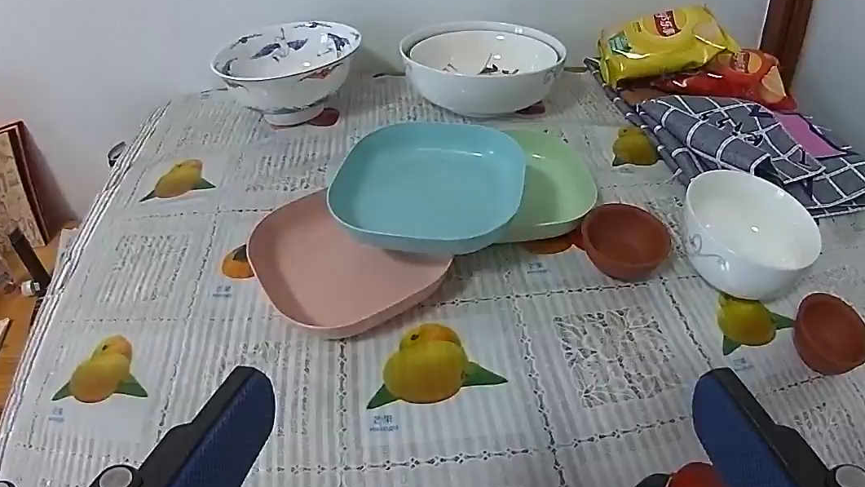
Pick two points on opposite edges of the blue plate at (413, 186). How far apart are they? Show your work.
Actual size ≈ 14.4 cm
Edge pixels: (330, 184), (522, 192)
Apparent size = sqrt((522 - 330)^2 + (192 - 184)^2) = 192 px
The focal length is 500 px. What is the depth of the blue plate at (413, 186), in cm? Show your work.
Distance = focal length * actual size / apparent size = 500 * 14.4 / 192 = 37.5 cm
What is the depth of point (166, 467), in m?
0.067
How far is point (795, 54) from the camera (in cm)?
70.3
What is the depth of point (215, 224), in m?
0.404
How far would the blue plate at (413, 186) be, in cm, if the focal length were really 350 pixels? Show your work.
Distance = focal length * actual size / apparent size = 350 * 14.4 / 192 = 26.2 cm
